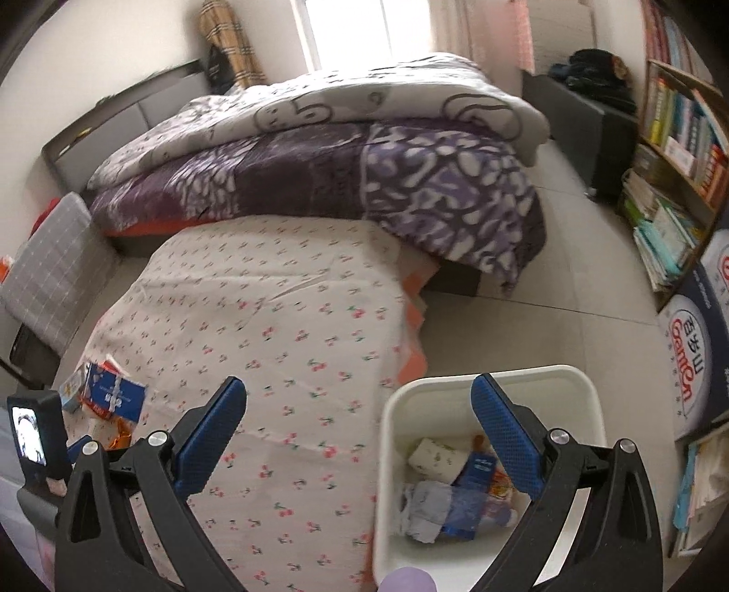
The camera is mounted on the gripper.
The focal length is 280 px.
[request] What distance is the spot at pixel column 333, row 288 from the camera at? A rough figure will do.
[reply] 34 centimetres
[request] What distance is the spot at pixel column 265, row 367 from the camera at? A rough figure will do.
[reply] 29 centimetres
[request] What distance is the spot at pixel column 268, row 375 from the camera at? A rough figure will do.
[reply] 28 centimetres
[request] What distance is the spot at pixel column 330, row 292 from the camera at? A rough figure will do.
[reply] 33 centimetres
[request] What distance is the spot at pixel column 300, row 352 from the camera at? A rough figure will do.
[reply] 29 centimetres
